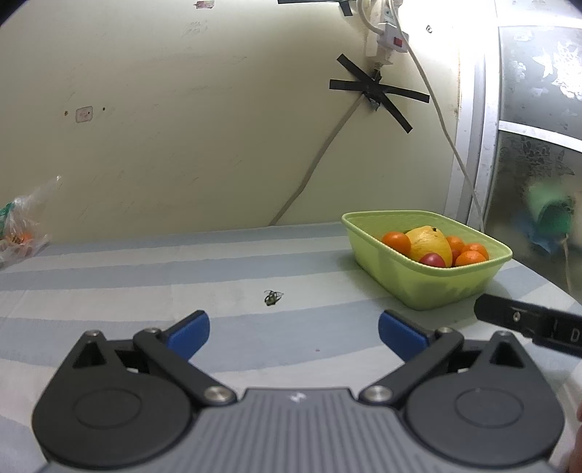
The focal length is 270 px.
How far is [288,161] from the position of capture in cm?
44.5

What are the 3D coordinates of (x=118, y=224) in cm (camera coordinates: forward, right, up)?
(38.9, -30.8, 4.4)

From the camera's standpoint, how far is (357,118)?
44.6cm

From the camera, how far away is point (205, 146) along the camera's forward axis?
1.282 ft

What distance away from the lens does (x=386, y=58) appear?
374 mm

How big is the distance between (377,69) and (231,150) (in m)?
0.303

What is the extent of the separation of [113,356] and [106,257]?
1.082 ft

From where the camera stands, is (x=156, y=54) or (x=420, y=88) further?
(x=420, y=88)

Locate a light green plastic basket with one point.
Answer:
(447, 287)

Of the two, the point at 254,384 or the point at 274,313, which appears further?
the point at 274,313

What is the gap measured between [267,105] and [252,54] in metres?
0.095

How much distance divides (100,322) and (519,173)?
29.13 inches

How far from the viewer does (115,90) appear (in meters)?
0.299

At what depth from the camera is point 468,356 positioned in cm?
7.8

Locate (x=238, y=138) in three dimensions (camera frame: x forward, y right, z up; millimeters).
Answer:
(402, -97, 180)

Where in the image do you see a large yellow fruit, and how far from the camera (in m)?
(431,244), 0.251 m

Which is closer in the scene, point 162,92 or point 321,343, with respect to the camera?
point 321,343

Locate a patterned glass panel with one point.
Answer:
[538, 146]

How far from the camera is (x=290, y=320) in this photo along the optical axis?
22.5cm

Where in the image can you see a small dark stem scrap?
(273, 297)

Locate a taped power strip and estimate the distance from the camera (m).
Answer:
(387, 36), 0.323 m

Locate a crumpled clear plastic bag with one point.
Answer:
(22, 233)

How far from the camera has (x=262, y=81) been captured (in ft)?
1.224
